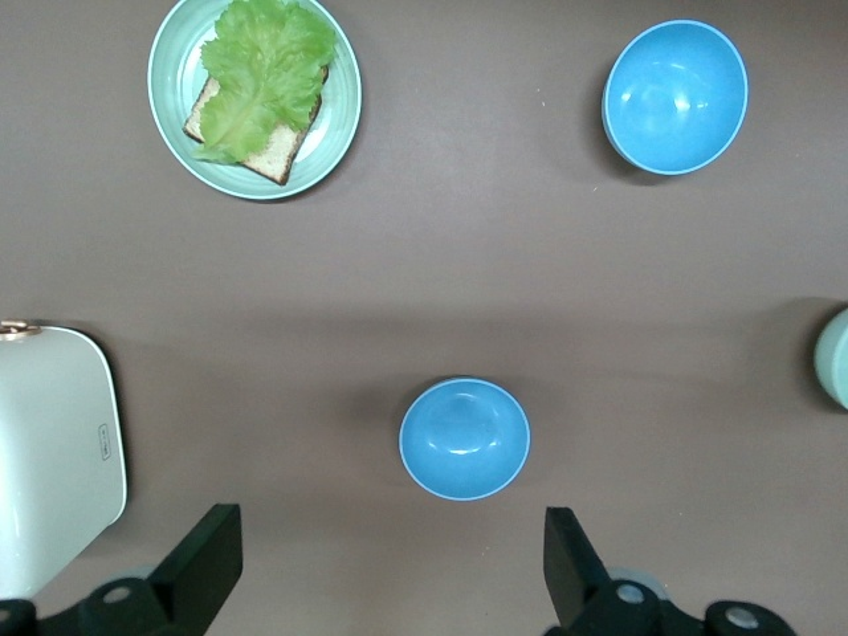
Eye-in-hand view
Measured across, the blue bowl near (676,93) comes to 13.3 centimetres.
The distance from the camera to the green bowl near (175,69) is 48.8 centimetres.
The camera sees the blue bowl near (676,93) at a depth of 51.0 centimetres.
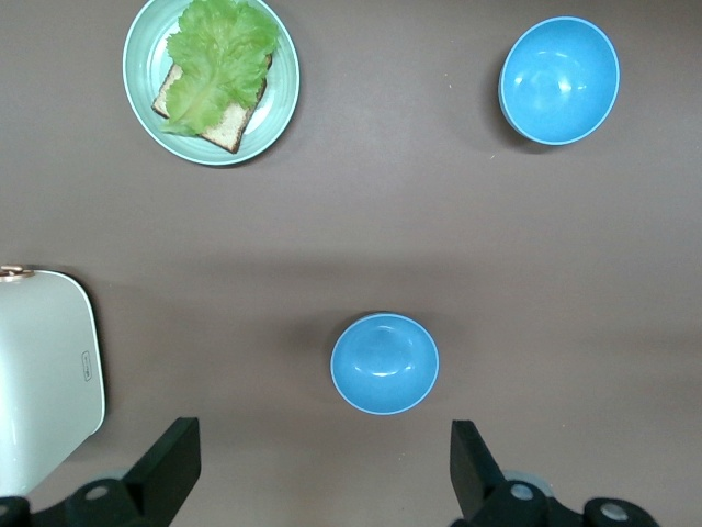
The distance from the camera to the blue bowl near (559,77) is 51.0 centimetres.
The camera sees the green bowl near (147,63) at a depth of 49.0 centimetres.
